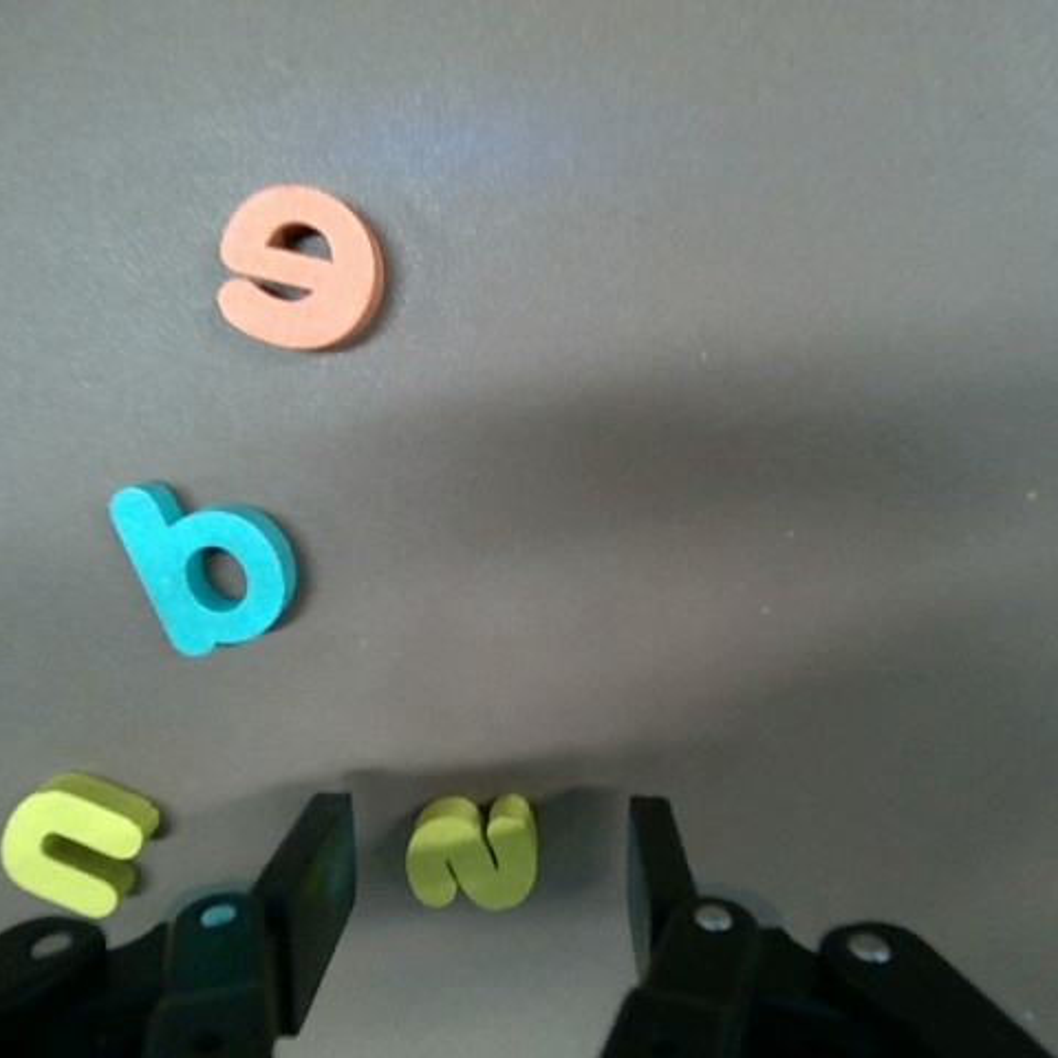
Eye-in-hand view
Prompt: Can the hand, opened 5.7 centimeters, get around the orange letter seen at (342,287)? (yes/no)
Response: Yes

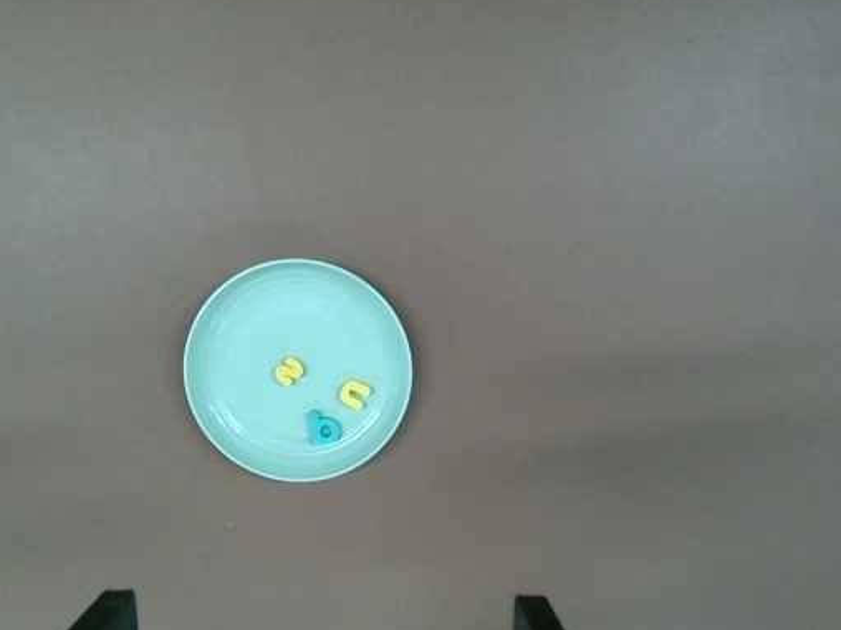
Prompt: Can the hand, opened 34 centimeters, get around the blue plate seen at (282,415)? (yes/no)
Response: Yes

